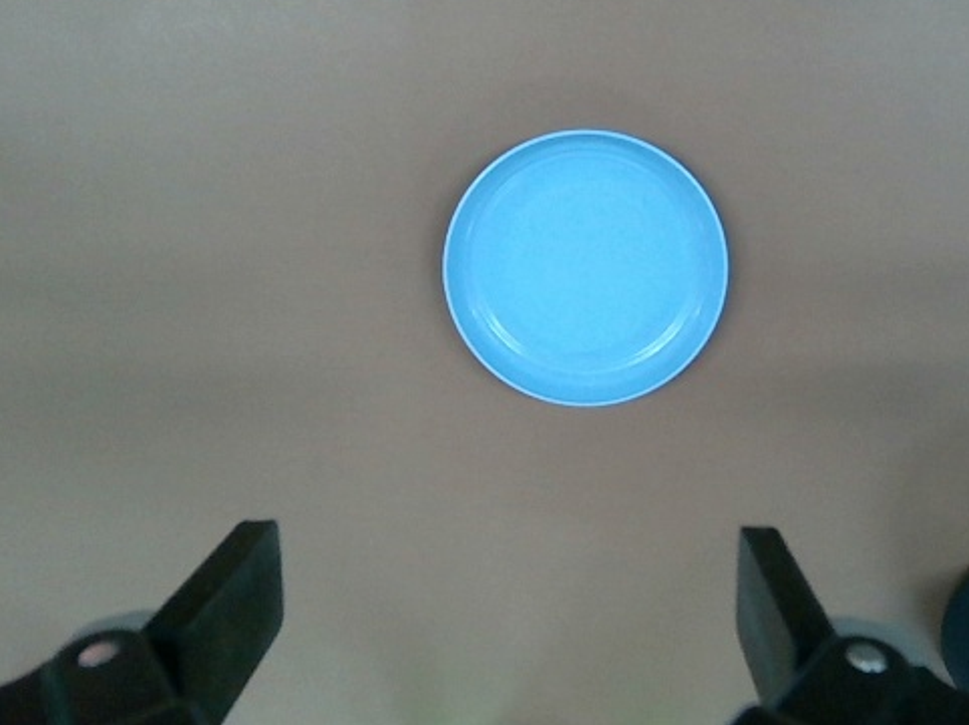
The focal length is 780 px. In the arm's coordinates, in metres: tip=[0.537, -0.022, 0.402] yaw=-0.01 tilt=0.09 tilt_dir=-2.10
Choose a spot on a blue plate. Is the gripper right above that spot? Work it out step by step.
Blue plate: at (588, 250)
Spot straight below the gripper: (570, 239)
Error right in the picture ~ 0.012 m
Error up in the picture ~ -0.008 m
Picture right, in the arm's axes = (cos(yaw), sin(yaw)) = (cos(-0.01), sin(-0.01)) = (1.000, -0.010)
Picture up, in the arm's axes = (-sin(yaw), cos(yaw)) = (0.010, 1.000)
Move = error right * picture right + error up * picture up = 0.012 * (1.000, -0.010) + (-0.008) * (0.010, 1.000) = (0.012, -0.008) m
New position = tip + move = (0.537, -0.022) + (0.012, -0.008) = (0.549, -0.030) m
Distance to move = sqrt(0.012**2 + (-0.008)**2) = 0.014 m
Lined up (within 0.02 m)? 0.014 < 0.02, so yes
